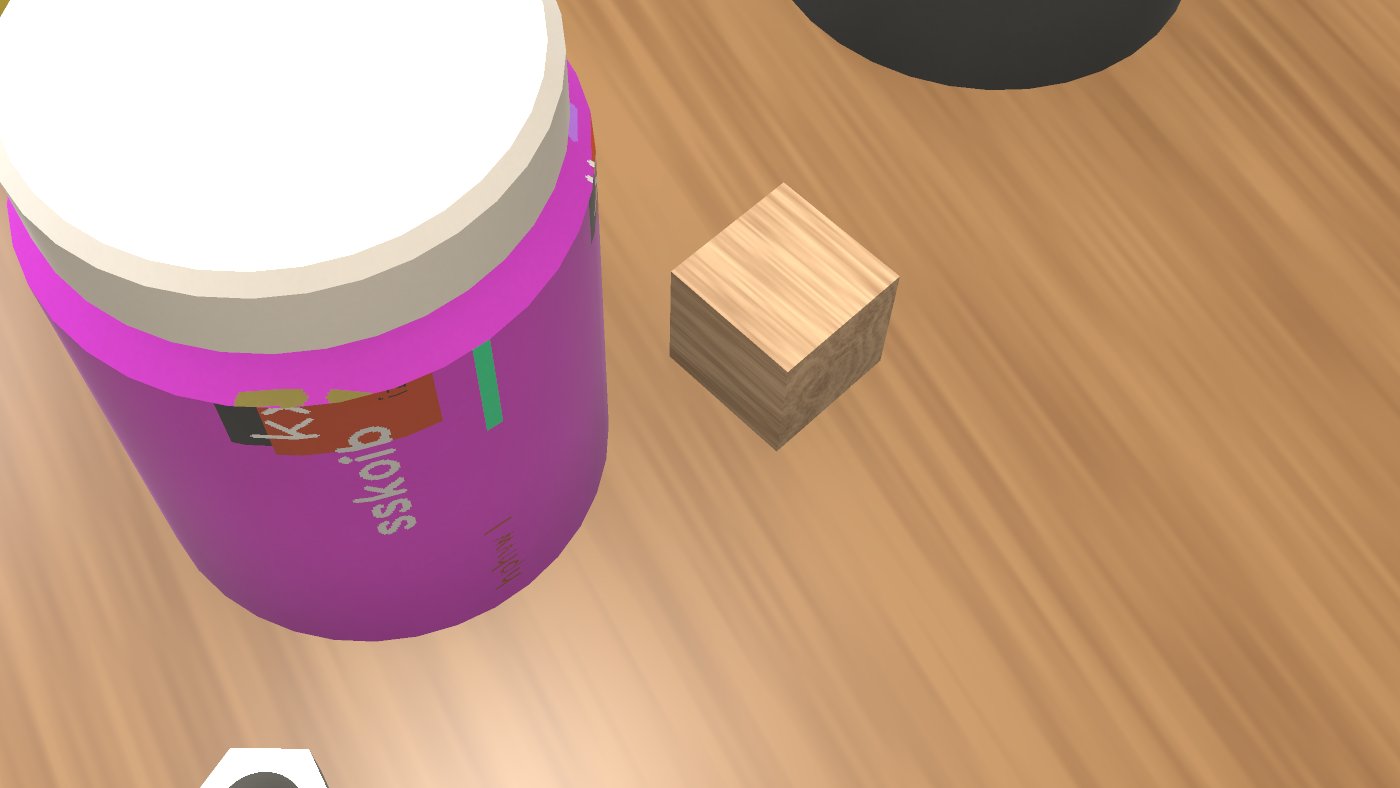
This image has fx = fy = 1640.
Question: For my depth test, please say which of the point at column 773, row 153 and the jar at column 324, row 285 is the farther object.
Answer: the point at column 773, row 153

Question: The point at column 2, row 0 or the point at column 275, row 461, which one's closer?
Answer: the point at column 275, row 461

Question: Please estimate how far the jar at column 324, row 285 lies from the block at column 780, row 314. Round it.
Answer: approximately 0.10 m

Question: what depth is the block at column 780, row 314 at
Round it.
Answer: approximately 0.25 m

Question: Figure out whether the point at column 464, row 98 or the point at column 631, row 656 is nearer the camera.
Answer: the point at column 464, row 98

